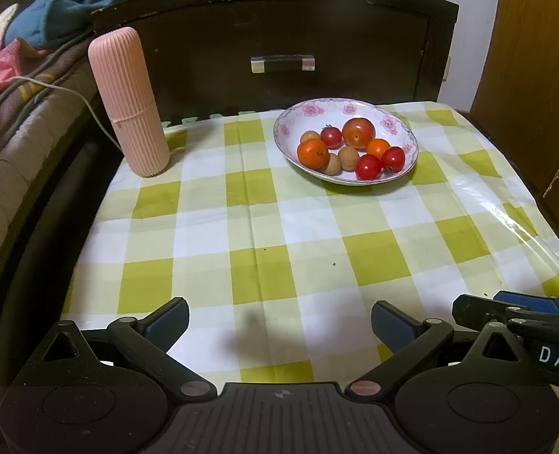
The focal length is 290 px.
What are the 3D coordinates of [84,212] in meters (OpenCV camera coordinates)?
(-0.250, -0.021, 0.310)

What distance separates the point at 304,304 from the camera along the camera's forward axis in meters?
0.243

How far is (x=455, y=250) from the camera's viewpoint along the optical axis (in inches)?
10.70

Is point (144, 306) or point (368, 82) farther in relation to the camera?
point (368, 82)

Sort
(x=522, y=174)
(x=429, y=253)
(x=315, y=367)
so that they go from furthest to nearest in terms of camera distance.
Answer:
(x=522, y=174) → (x=429, y=253) → (x=315, y=367)

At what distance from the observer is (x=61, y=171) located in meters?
0.284

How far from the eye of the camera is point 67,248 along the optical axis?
267 millimetres

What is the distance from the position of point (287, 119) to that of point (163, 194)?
188 millimetres

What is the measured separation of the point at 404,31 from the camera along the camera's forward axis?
0.337 m

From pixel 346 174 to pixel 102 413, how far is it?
33.0 cm

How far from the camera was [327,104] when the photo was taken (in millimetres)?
398

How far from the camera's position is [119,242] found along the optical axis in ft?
0.922

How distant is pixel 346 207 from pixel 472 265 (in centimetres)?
15.6

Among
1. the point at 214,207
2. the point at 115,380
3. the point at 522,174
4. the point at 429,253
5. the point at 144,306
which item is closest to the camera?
the point at 115,380

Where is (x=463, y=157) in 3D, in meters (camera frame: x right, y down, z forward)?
(0.277, -0.108, 0.365)

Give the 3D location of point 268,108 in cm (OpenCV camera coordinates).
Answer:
(-1.7, -19.1, 43.8)

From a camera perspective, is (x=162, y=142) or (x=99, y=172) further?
(x=99, y=172)

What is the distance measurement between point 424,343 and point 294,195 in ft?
0.852

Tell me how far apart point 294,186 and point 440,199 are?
0.596 ft

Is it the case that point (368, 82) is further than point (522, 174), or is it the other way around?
point (522, 174)

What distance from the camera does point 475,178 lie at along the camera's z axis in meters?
0.322

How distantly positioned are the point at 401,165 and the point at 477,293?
0.163 metres

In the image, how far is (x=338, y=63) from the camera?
384 millimetres
